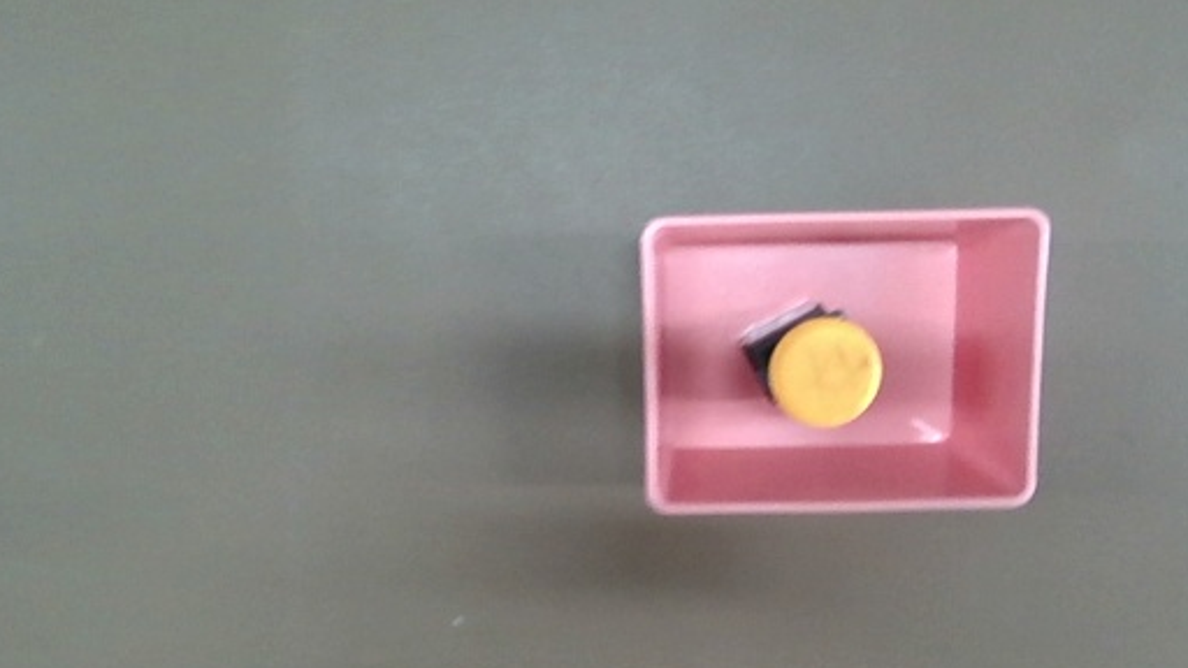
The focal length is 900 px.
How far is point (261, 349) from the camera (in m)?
0.40
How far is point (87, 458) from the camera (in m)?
0.41
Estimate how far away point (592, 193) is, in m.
0.39
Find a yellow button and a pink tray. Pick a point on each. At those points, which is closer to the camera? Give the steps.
Yellow button: pixel (827, 369), depth ~ 31.5 cm
Pink tray: pixel (998, 360), depth ~ 35.3 cm
Comparison: 31.5 < 35.3
Closer: yellow button
